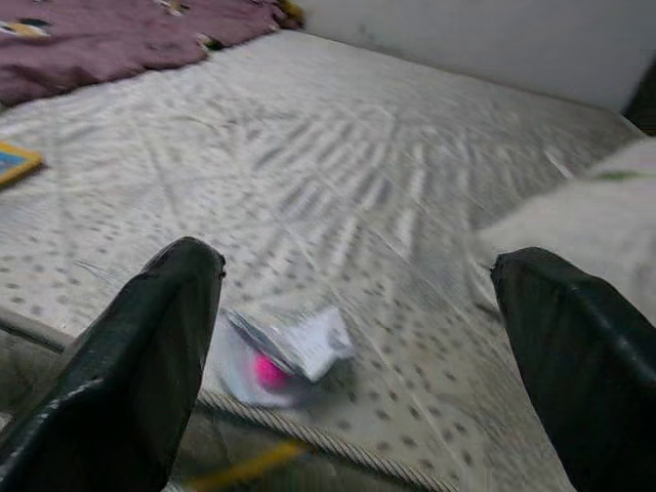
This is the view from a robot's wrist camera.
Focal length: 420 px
1. What distance separates the wrapper at <282, 354> from point <270, 108>? In cm, please. Just the number.
55.7
2. Can you tell how far the wrapper at <282, 354> is from the camera? In cm, please. Just the number.
28.3
3. Let me check the distance from point <58, 263> to point <499, 276>. In cm, please. Just the number.
35.2
4. how far is it point <629, 244> to point <126, 93>
In cm, please. Just the number.
69.5
5. Please tell me whether point <434, 340> or point <270, 108> is farther from the camera.
point <270, 108>
